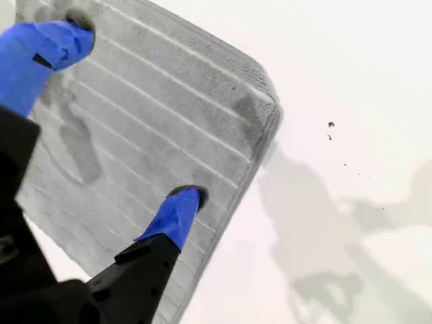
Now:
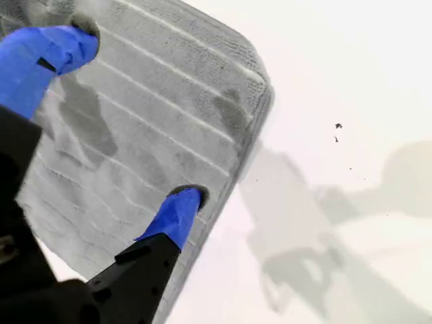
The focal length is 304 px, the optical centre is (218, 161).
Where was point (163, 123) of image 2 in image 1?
[178, 137]
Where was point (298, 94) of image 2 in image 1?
[304, 114]
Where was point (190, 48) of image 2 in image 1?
[204, 70]
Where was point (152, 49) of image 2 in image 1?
[170, 70]
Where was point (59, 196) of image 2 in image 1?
[77, 204]
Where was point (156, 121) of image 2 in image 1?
[172, 136]
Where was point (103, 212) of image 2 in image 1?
[118, 220]
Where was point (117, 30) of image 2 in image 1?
[138, 51]
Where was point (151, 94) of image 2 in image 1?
[167, 111]
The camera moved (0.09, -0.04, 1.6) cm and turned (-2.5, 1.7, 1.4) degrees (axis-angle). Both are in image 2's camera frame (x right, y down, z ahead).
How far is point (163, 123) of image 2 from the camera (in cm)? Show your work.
Match in image 1: (178, 137)
Lens distortion: small
Without the rotation = (178, 137) rotated by (2.5, -1.7, -1.4) degrees = (168, 125)
Shift in x = 168 − 163 = 5 px, too small to triangulate
Estimated depth ≈ 24.7 cm
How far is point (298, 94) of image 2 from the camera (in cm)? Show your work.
Match in image 1: (304, 114)
Lens distortion: small
Without the rotation = (304, 114) rotated by (2.5, -1.7, -1.4) degrees = (294, 99)
Shift in y = 99 − 94 = 5 px, too small to triangulate
Estimated depth ≈ 19.5 cm
